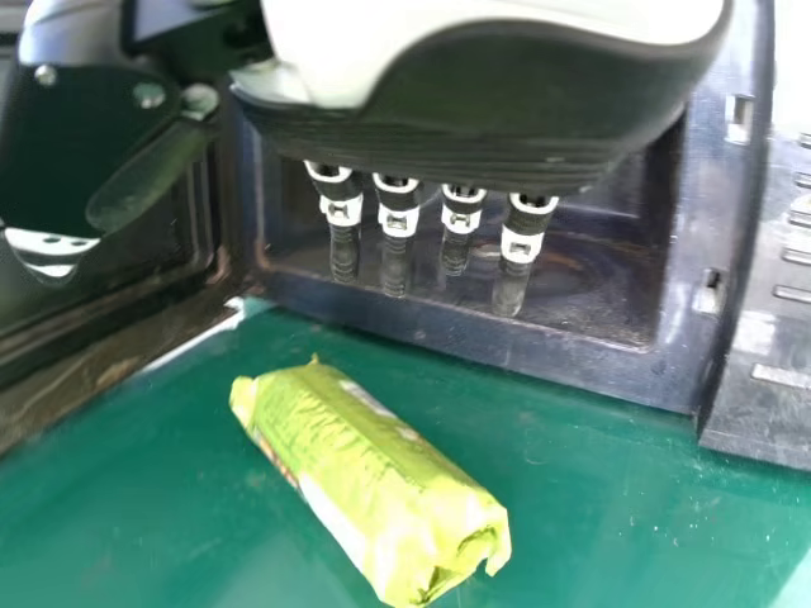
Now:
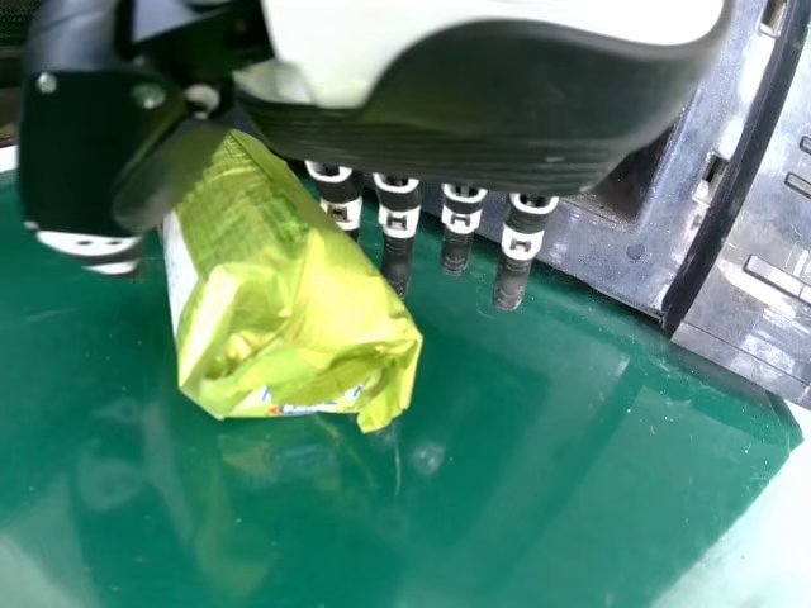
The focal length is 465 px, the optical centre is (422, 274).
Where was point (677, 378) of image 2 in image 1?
[709, 475]
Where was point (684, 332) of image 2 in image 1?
[709, 437]
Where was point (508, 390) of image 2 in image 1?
[549, 538]
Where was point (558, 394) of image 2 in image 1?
[591, 531]
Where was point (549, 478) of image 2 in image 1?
out of view
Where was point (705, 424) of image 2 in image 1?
[728, 521]
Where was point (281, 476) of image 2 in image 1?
out of view
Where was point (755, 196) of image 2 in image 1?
[750, 314]
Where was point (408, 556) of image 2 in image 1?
out of view
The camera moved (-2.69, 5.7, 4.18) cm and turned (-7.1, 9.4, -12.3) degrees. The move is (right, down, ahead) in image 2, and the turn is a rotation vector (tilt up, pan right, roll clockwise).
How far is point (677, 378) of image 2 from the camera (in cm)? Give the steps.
Match in image 1: (709, 475)
Lens distortion: too large to triangulate
Depth ≈ 19.2 cm
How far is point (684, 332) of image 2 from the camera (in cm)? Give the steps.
Match in image 1: (709, 437)
Lens distortion: too large to triangulate
Depth ≈ 19.5 cm
